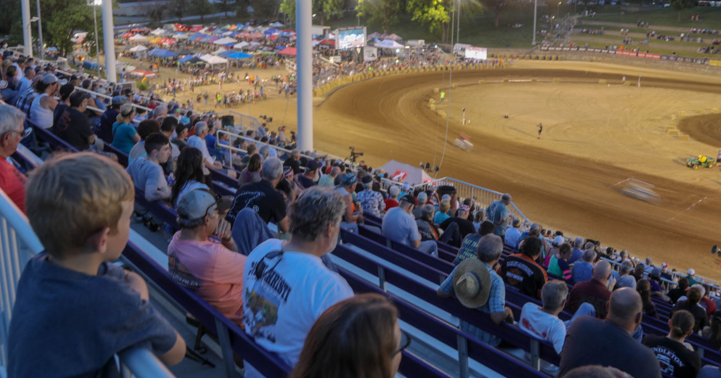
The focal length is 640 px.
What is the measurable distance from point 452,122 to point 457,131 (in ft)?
8.09

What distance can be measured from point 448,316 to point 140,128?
4294mm

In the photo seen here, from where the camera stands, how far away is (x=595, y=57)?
6953 cm

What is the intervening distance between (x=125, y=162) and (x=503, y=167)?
2417cm

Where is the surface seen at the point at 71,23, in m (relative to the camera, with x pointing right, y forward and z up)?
(-27.30, 59.83, 15.65)

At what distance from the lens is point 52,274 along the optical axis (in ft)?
5.67

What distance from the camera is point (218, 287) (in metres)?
4.12

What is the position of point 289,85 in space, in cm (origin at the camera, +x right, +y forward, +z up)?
(-518, 4624, 750)

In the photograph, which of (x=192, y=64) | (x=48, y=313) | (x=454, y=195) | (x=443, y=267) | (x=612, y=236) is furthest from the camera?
(x=192, y=64)

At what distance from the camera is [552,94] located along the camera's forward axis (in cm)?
4894

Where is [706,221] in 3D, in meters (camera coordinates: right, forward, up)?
(12.78, 24.07, -1.20)

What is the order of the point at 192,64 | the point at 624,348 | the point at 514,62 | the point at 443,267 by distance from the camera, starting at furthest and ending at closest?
the point at 514,62, the point at 192,64, the point at 443,267, the point at 624,348

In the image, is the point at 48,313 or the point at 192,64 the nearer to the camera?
the point at 48,313

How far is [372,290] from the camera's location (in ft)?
15.4

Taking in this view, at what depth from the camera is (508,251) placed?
11497mm

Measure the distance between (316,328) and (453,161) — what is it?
29.9 meters

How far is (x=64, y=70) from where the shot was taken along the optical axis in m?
24.0

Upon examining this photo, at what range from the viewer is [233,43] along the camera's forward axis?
6702 cm

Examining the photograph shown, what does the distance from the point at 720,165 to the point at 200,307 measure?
3303cm

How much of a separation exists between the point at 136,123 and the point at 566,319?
897 cm

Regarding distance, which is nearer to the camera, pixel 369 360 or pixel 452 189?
pixel 369 360

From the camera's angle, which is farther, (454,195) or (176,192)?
(454,195)

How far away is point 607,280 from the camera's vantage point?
23.4 ft
